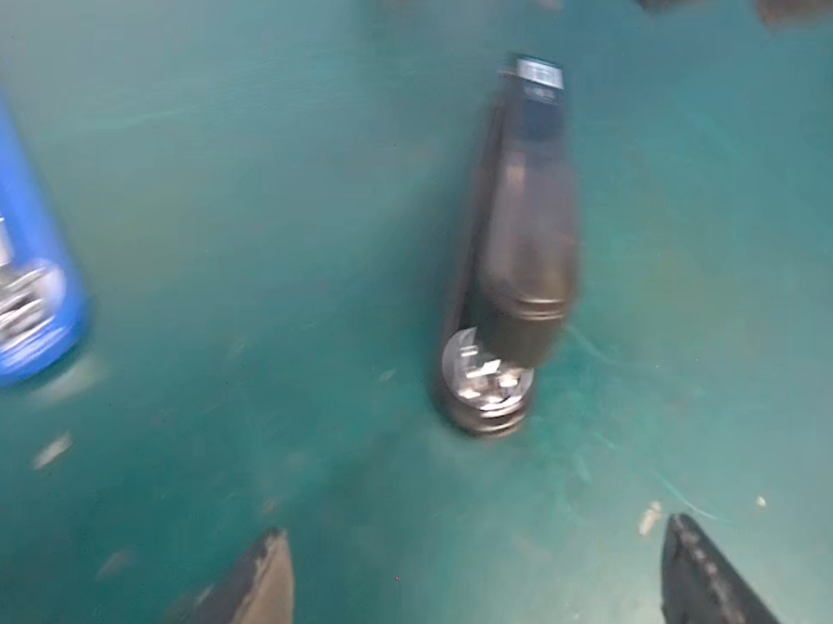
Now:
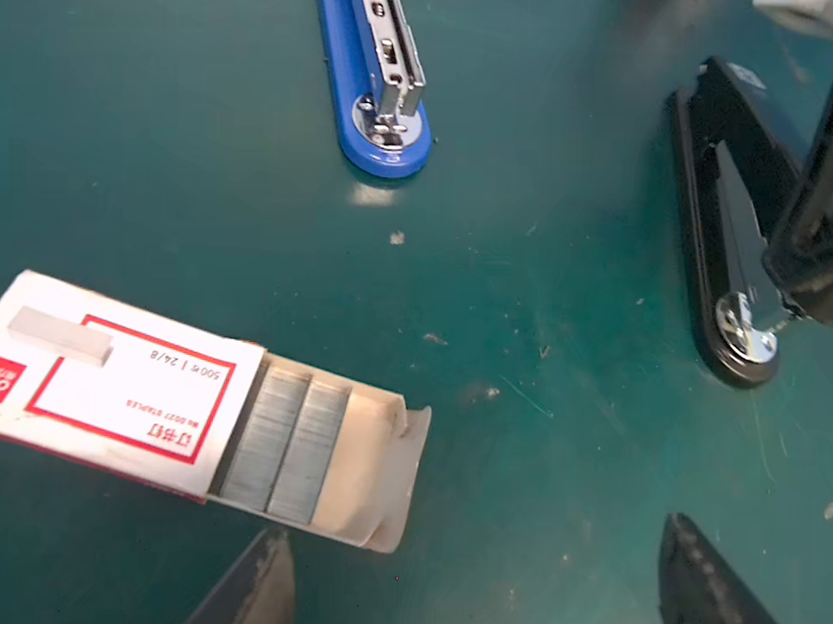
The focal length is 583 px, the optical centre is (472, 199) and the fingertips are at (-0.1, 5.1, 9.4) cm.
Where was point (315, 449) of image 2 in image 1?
out of view
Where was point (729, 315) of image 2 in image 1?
[468, 359]
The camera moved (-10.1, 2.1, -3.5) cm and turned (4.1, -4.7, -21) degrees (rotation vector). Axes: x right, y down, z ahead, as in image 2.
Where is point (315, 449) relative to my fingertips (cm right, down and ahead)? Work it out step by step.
Match in image 1: out of view, so can't triangulate
Depth ≈ 16.3 cm
Right of the camera ≈ -4.4 cm
Down from the camera ≈ 6.5 cm
From the fingertips = (right, down, depth) − fingertips = (-4.4, 6.5, 16.3) − (-0.1, 5.1, 9.4) = (-4.3, 1.4, 6.9) cm
Is that point where the fingertips would close? no
